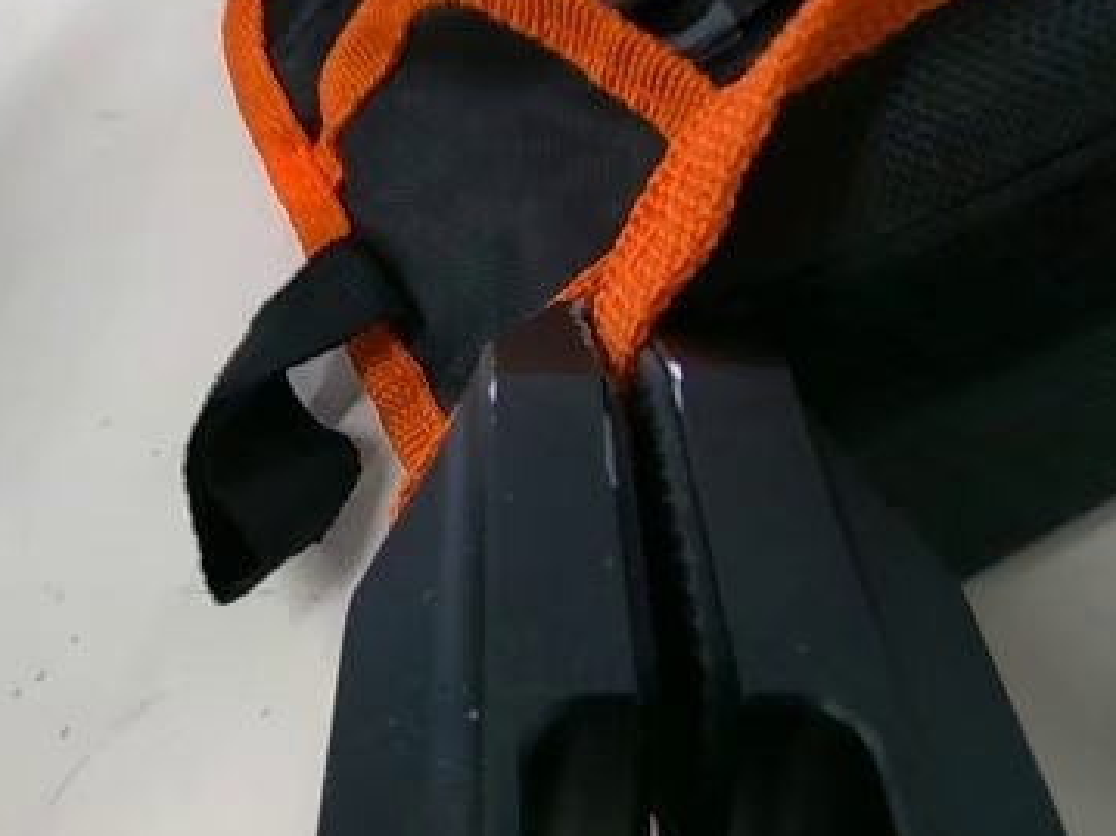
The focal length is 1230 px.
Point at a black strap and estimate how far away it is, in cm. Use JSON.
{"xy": [272, 473], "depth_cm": 16.0}
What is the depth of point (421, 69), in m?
0.18
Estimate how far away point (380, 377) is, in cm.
16.6
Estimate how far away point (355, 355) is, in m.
0.17
